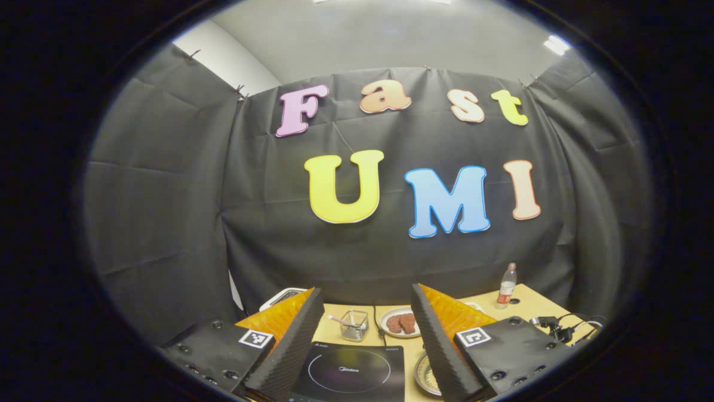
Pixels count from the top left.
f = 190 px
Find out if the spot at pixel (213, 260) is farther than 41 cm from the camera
Yes
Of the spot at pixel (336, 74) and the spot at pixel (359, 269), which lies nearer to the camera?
The spot at pixel (359, 269)
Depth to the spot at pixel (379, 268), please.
76.8 cm
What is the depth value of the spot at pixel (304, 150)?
86.8 cm
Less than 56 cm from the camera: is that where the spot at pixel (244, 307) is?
No
